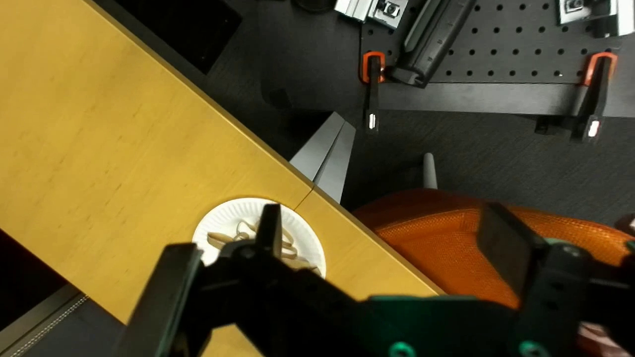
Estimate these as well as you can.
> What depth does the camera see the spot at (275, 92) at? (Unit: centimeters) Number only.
51.8
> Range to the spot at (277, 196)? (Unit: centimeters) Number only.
56.7
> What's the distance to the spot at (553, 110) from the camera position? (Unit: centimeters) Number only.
46.4
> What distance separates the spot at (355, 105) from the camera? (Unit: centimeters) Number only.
50.7
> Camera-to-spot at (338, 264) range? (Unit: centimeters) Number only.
58.7
